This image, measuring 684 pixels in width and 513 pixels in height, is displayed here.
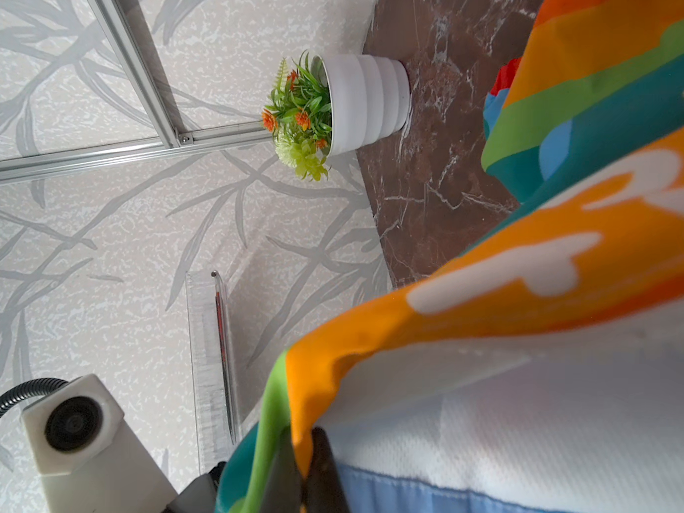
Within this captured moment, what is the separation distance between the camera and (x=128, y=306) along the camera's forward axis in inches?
24.46

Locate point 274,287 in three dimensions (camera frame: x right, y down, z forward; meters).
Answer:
(-0.146, 0.060, 0.689)

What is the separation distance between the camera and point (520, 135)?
0.257 m

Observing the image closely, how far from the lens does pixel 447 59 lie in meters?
0.381

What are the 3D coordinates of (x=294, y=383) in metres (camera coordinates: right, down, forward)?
(-0.013, 0.030, 0.083)

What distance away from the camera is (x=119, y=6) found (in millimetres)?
418

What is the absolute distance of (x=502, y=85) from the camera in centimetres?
27.4

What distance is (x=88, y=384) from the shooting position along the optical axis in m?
0.141

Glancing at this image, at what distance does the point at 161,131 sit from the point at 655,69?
0.703 meters

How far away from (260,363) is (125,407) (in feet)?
0.847

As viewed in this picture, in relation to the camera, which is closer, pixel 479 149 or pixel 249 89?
pixel 479 149

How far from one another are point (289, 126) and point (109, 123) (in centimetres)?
42.6

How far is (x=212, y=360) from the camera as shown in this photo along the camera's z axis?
524mm

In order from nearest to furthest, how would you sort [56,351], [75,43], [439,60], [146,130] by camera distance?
[439,60], [75,43], [56,351], [146,130]

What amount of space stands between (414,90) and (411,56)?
4.0 cm

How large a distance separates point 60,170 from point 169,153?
0.233m

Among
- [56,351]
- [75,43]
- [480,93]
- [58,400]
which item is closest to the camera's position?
[58,400]

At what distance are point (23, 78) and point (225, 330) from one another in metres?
0.509

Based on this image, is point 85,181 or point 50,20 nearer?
point 50,20

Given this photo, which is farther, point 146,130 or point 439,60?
point 146,130

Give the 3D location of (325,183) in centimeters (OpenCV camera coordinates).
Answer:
(-4.5, -15.7, 76.6)

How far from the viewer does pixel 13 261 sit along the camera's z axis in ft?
1.956

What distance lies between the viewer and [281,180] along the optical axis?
0.749m
